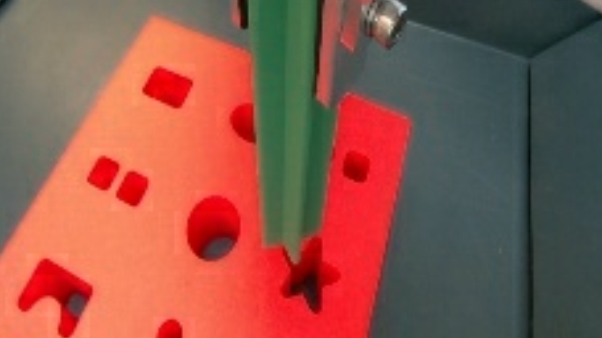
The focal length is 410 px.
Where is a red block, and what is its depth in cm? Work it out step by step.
Location: (138, 307)
Edges: (36, 201), (366, 333)
Size in pixels = √((366 - 36)² + (333 - 201)²) = 355 px
Real size ≈ 22.9 cm
Distance = focal length × real size / size in pixels = 410 × 22.9 / 355 = 26.4 cm
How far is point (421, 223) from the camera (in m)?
0.33
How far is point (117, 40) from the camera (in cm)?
41.7
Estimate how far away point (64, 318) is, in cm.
25.4
